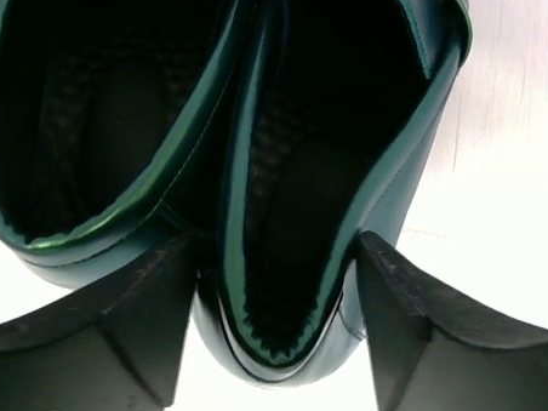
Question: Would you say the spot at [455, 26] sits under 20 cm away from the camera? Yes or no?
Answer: yes

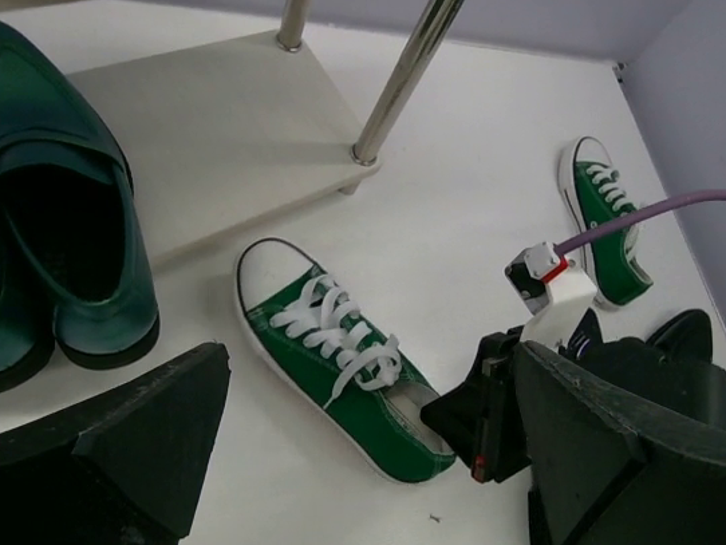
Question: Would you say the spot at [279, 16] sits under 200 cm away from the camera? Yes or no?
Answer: yes

